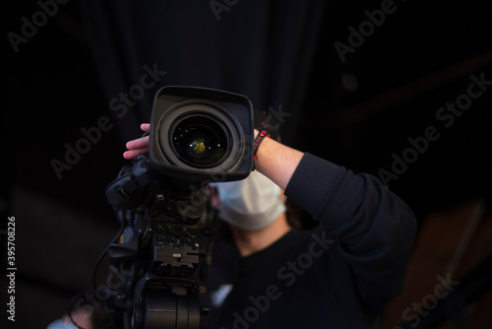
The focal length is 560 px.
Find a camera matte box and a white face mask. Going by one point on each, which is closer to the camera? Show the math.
Camera matte box: pixel (205, 106), depth ≈ 83.4 cm
White face mask: pixel (250, 202), depth ≈ 118.9 cm
Depths: 83.4 < 118.9
Closer to the camera: camera matte box
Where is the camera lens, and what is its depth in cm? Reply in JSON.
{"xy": [200, 140], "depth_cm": 83.4}
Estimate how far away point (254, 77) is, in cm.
143.5
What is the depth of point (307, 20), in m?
1.419
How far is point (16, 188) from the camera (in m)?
1.176
